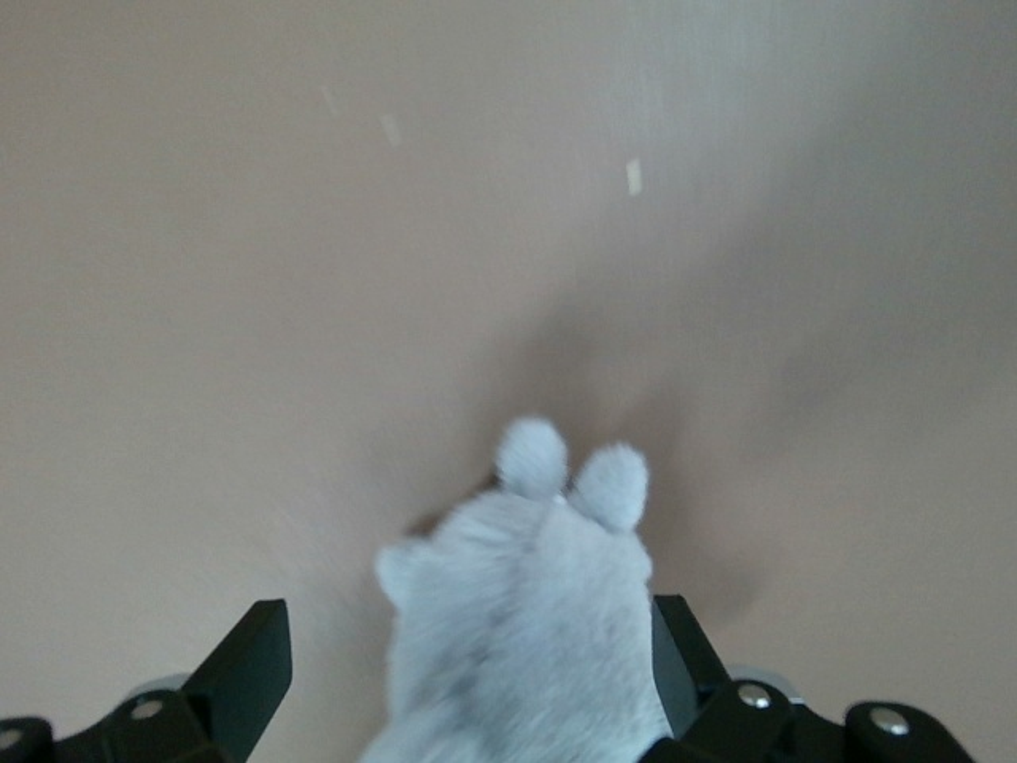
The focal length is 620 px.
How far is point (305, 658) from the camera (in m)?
0.241
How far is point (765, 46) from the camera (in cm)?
19.7
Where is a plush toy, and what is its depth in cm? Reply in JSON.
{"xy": [520, 660], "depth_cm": 17.9}
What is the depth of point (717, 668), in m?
0.115
